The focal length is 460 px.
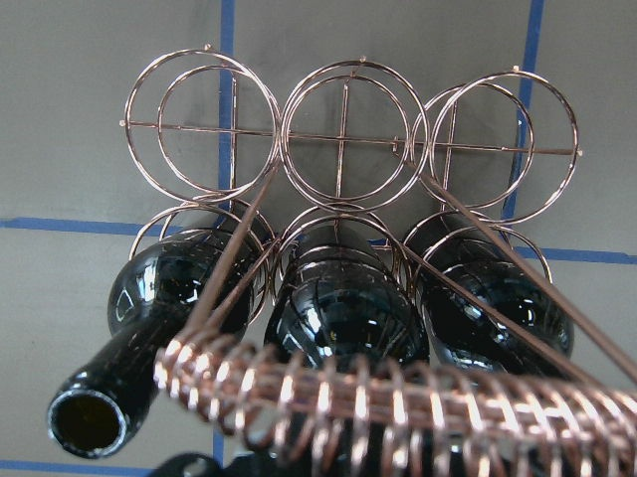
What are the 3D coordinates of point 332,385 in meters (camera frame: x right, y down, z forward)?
(0.001, 0.021, 0.066)

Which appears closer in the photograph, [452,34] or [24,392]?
[452,34]

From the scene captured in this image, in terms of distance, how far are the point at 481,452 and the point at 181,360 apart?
4.7cm

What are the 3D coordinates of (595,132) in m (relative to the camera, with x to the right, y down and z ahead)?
(0.221, -0.084, 0.374)

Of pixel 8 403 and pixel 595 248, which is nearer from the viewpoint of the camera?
pixel 595 248

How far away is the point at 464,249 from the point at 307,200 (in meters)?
0.147

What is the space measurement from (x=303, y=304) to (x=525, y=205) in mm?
271

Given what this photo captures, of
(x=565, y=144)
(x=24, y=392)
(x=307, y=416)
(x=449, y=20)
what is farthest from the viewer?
(x=24, y=392)

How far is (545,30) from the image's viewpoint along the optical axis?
14.00 inches

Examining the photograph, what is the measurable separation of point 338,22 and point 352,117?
72 mm

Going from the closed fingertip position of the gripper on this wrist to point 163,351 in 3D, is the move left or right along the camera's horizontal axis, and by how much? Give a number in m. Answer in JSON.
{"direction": "left", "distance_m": 0.070}

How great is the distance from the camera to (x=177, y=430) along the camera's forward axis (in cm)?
43.1

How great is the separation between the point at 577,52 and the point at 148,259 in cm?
35.1

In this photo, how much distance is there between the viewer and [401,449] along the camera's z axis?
7.2 cm

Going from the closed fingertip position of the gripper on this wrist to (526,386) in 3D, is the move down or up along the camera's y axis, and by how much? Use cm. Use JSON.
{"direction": "up", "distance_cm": 3.6}

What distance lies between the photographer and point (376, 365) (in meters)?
0.162

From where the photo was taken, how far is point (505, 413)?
6.6cm

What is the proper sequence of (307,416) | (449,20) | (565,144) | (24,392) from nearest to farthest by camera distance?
(307,416)
(449,20)
(565,144)
(24,392)

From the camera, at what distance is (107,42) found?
355mm

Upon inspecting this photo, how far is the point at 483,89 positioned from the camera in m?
0.366

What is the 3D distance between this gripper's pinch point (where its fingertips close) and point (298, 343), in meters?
0.033

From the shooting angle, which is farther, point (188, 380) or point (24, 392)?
point (24, 392)

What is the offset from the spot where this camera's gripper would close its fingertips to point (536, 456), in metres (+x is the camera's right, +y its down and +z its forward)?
(0.028, -0.019, -0.076)

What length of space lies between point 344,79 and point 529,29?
0.148 meters

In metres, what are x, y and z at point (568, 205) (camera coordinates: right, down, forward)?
(0.206, -0.025, 0.387)

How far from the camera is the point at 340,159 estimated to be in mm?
373

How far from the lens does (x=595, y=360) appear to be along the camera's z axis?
417mm
